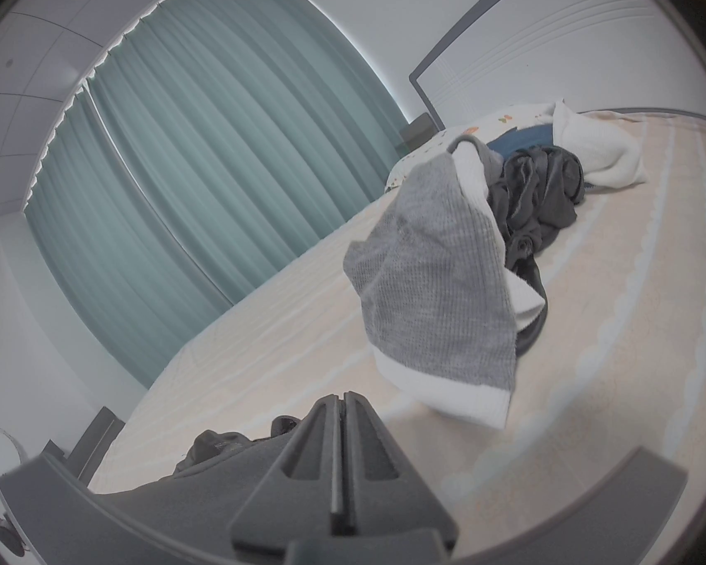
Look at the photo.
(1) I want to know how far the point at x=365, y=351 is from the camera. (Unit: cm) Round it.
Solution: About 23 cm from the camera.
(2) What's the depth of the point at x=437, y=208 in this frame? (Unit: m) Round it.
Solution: 0.13 m.
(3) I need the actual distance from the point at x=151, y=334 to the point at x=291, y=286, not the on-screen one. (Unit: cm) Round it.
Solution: Around 180 cm.
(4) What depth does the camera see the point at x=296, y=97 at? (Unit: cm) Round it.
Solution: The point at x=296, y=97 sits about 106 cm away.
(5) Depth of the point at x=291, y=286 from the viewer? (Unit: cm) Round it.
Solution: 63 cm, roughly.
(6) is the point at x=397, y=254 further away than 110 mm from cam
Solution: Yes
